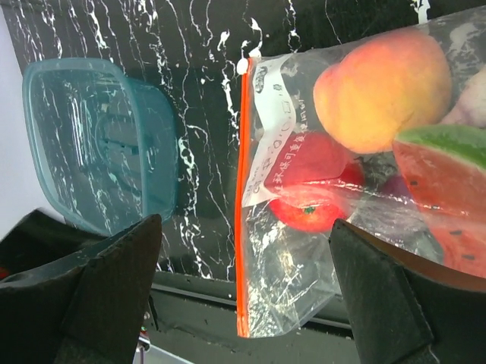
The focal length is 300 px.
Q1. Which half of a non-mirrored copy of this photo contains the red fruit @ (316, 178), right or left?
A1. Right.

Q2. Turn the image a quarter turn anticlockwise: which of the red fruit @ (316, 178) or the white label @ (274, 104) is then nearer the left-hand edge?
A2. The white label.

